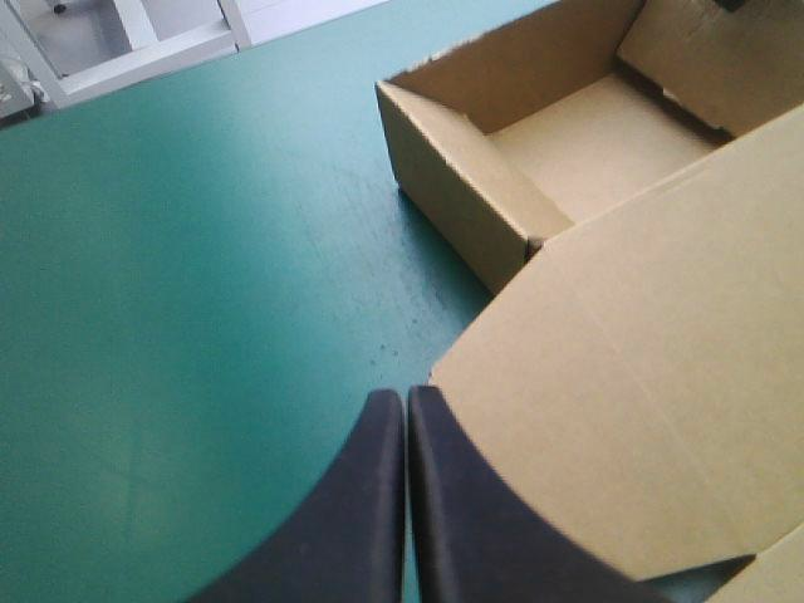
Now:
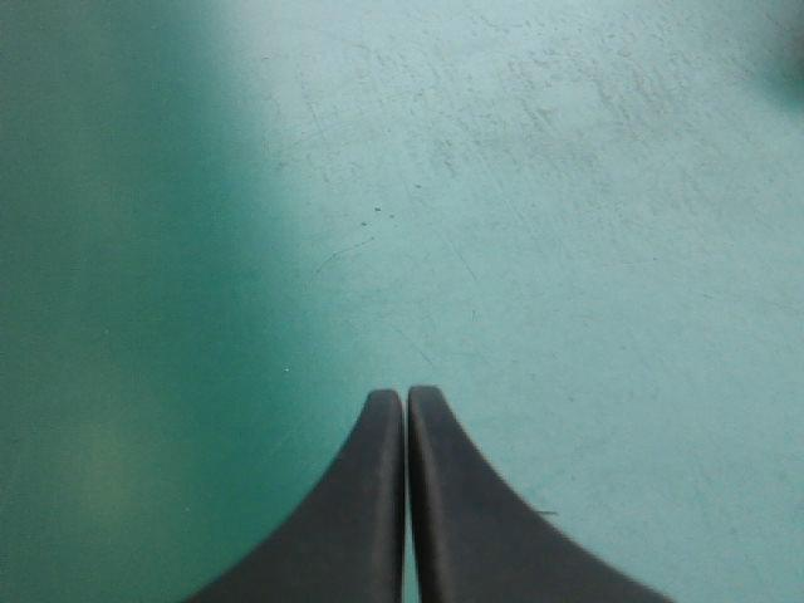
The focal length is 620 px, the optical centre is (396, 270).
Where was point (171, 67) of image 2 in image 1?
[184, 205]
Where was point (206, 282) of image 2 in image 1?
[246, 433]
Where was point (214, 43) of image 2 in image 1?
[218, 175]
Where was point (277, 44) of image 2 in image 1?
[275, 173]
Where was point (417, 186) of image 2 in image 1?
[413, 322]
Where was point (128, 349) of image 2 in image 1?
[190, 506]
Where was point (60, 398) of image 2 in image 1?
[142, 557]
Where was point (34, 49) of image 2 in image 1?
[56, 192]
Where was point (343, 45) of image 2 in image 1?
[334, 171]
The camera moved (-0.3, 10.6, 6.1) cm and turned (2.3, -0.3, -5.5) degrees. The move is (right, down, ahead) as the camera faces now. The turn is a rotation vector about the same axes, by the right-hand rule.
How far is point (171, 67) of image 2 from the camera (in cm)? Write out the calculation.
Same point in image 1: (184, 205)
Lens distortion: small
Without the rotation = (184, 205) rotated by (-2.3, 0.3, 5.5) degrees = (194, 210)
Shift in y = 210 − 67 = 143 px
Pixels from centre = 210 − 270 = -60 px
Depth = (focal length × move down − pixels from centre × move ahead) ÷ shift = (620 × 10.6 − (-60) × 6.1) ÷ 143 = (6572 − (-366)) ÷ 143 = 6938 ÷ 143 = 48.5 cm
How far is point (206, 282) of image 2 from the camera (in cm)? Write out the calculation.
Same point in image 1: (246, 433)
Lens distortion: small
Without the rotation = (246, 433) rotated by (-2.3, 0.3, 5.5) degrees = (232, 444)
Shift in y = 444 − 282 = 162 px
Pixels from centre = 444 − 270 = 174 px
Depth = (focal length × move down − pixels from centre × move ahead) ÷ shift = (620 × 10.6 − 174 × 6.1) ÷ 162 = (6572 − 1061.4) ÷ 162 = 5510.6 ÷ 162 = 34.0 cm
